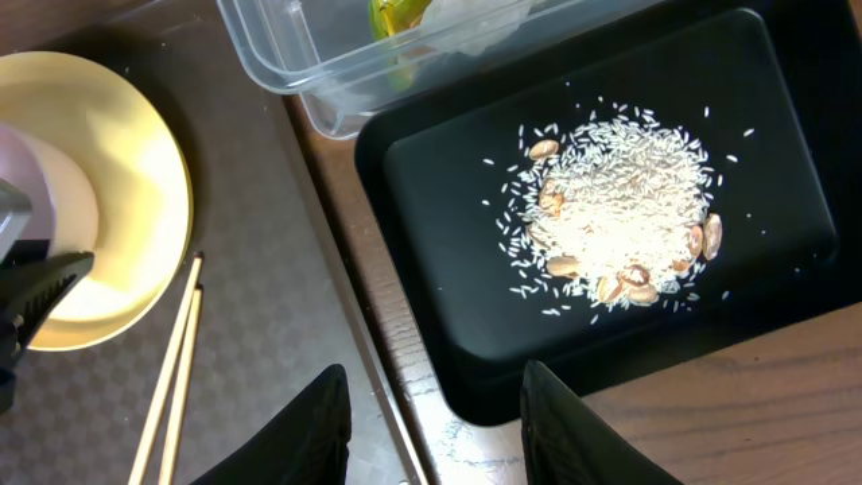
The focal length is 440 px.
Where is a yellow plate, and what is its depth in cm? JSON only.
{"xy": [70, 103], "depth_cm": 28.1}
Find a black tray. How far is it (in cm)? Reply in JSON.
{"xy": [710, 65], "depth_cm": 26.6}
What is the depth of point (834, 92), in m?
0.246
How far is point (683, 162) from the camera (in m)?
0.267
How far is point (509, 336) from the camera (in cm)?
28.2
